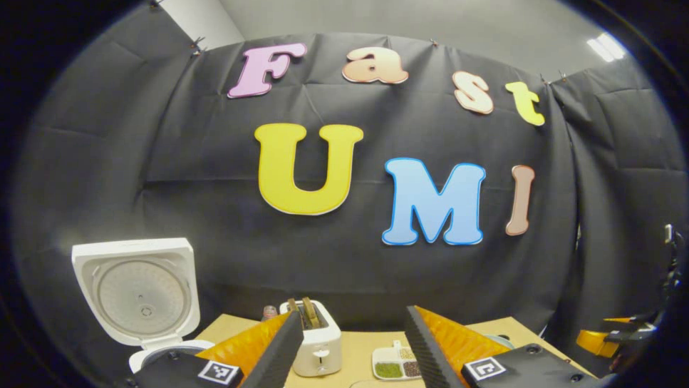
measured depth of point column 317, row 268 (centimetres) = 71.5
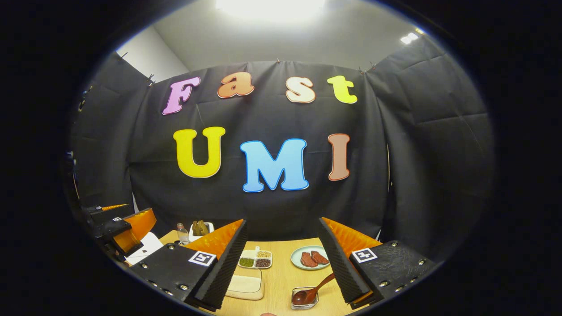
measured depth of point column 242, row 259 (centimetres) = 49.8
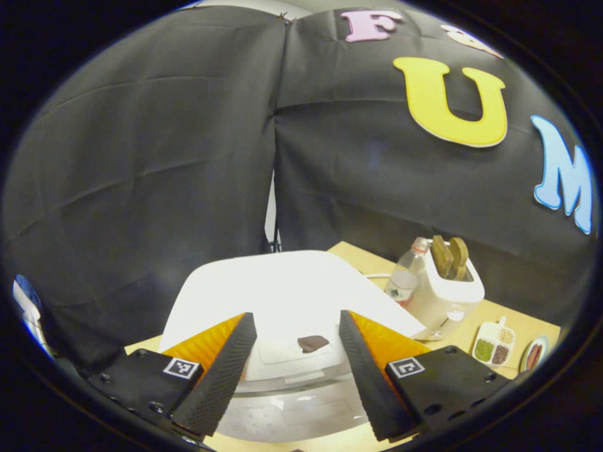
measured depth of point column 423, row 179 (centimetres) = 47.4
